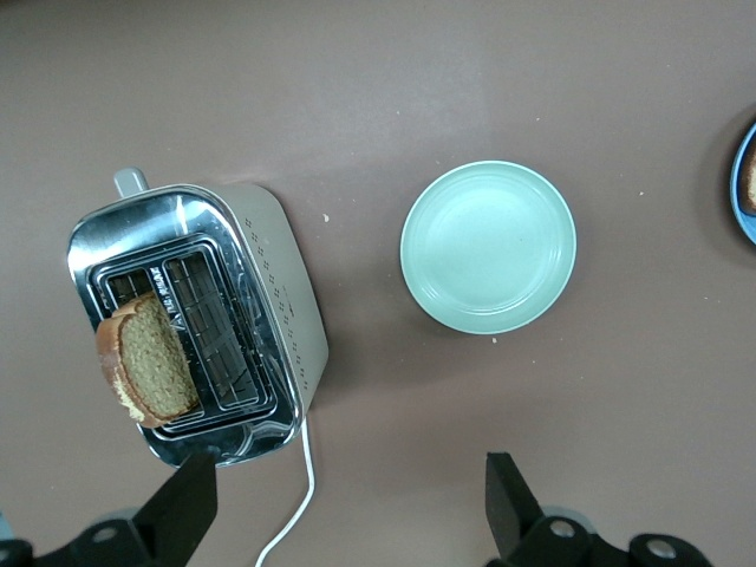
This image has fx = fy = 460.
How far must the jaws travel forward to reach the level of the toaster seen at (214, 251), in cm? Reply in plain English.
The toaster seen at (214, 251) lies ahead of the gripper tips, along the gripper axis, by 21.0 centimetres.
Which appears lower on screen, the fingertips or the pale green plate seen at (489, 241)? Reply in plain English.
In the shot, the fingertips appear lower than the pale green plate seen at (489, 241).
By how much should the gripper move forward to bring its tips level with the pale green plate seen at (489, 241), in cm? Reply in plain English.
Looking down the gripper's axis, the fingertips are behind the pale green plate seen at (489, 241) by 38.0 centimetres.
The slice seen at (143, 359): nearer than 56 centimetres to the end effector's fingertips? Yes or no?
Yes
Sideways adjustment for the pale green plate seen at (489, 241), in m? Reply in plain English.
The left/right displacement of the pale green plate seen at (489, 241) relative to the tool tip is 0.135 metres to the right.
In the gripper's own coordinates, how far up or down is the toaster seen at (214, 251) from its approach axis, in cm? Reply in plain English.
For the arm to point straight at the toaster seen at (214, 251), its up/down shift in gripper coordinates is 7.4 centimetres up.
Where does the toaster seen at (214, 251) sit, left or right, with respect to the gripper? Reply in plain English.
Relative to the gripper, the toaster seen at (214, 251) is on the left.
